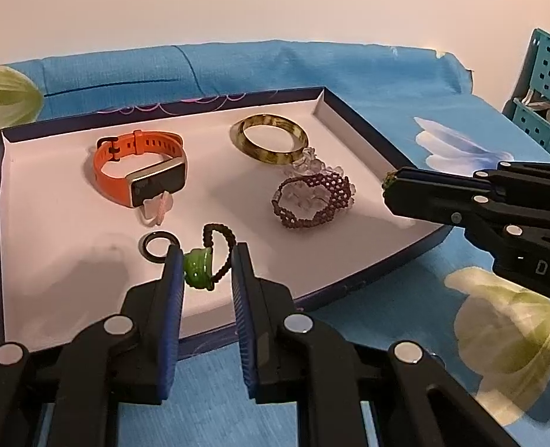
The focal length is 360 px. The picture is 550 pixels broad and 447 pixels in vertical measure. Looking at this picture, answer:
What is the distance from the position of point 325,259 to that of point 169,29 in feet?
0.838

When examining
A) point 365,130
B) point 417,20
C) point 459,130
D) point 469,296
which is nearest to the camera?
point 469,296

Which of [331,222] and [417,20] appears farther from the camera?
[417,20]

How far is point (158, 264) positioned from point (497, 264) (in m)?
0.172

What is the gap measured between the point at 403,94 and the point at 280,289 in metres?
0.459

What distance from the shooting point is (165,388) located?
71 millimetres

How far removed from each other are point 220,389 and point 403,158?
0.724 ft

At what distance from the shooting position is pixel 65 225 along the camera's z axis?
0.196m

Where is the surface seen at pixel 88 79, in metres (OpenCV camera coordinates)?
(-0.165, -0.127, 0.274)

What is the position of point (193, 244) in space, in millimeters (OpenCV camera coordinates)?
(-49, 13, 215)

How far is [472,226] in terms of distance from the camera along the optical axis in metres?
0.143

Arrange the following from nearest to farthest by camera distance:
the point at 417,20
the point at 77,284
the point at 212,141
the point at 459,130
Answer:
the point at 77,284, the point at 212,141, the point at 459,130, the point at 417,20

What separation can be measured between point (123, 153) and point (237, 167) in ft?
0.286

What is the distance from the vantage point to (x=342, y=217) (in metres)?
0.261

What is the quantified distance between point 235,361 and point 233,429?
37 mm

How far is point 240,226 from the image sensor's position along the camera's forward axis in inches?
9.21

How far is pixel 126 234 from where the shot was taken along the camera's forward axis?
206 millimetres

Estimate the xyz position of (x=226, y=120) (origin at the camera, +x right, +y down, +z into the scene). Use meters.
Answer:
(-0.041, -0.087, 0.299)

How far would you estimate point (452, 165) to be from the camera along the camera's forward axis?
34.3 cm

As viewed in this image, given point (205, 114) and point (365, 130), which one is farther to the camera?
point (365, 130)

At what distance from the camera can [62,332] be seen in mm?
155

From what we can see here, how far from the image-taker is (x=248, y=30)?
0.344m

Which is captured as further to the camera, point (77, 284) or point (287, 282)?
point (287, 282)
